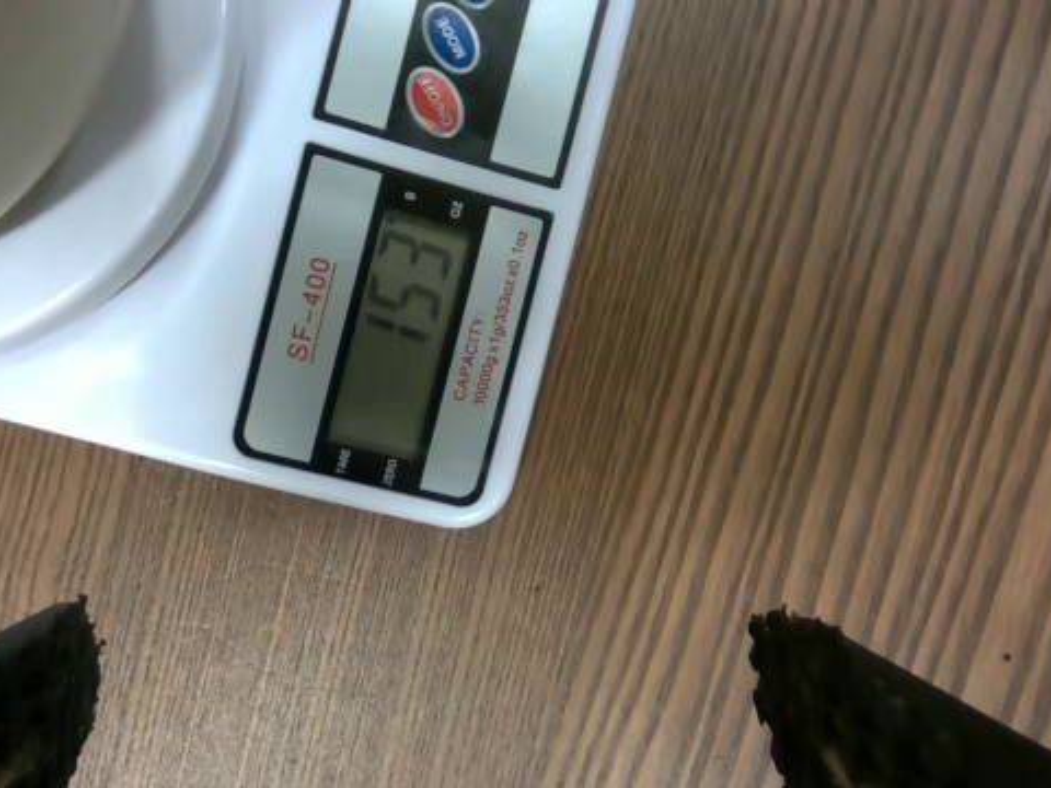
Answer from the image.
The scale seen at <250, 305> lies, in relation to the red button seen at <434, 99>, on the left side of it in the image.
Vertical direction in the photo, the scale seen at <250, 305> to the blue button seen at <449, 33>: up.
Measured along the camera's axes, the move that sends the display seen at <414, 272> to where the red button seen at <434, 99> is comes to 0.2 inches right, 1.5 inches up and 0.1 inches back.
